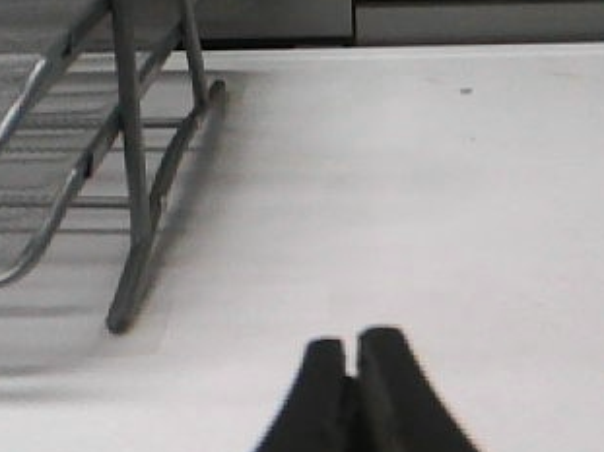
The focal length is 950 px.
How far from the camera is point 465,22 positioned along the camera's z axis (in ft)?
2.403

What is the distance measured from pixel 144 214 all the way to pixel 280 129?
170 millimetres

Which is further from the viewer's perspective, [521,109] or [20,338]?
[521,109]

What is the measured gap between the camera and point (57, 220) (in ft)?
1.361

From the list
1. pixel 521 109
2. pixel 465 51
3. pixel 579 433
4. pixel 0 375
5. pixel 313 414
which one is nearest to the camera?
pixel 313 414

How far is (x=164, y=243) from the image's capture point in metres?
0.518

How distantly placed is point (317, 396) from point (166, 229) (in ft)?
1.440

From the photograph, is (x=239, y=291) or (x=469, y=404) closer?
(x=469, y=404)

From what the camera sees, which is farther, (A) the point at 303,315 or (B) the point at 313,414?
(A) the point at 303,315

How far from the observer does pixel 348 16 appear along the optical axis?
2.415 ft

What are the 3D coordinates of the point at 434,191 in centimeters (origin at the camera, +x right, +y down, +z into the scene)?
(7.7, -2.0, 54.7)

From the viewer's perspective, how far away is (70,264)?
50.5cm

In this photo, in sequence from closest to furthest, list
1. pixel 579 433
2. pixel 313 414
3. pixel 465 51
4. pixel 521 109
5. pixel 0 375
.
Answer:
pixel 313 414, pixel 579 433, pixel 0 375, pixel 521 109, pixel 465 51

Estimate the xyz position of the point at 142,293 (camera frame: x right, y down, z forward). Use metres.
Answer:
(-0.077, 0.033, 0.475)

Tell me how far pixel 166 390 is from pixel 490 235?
0.625ft

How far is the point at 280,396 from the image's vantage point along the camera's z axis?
40.4cm

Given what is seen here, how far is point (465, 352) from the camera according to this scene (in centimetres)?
41.9

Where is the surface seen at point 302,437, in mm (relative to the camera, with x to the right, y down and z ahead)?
(0, 19, 90)

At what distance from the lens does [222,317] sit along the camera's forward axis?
45.7 cm

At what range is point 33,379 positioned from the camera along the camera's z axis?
1.399 feet

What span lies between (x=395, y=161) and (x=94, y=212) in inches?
7.11

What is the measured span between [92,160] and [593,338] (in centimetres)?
23.9

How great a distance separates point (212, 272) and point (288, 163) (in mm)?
122
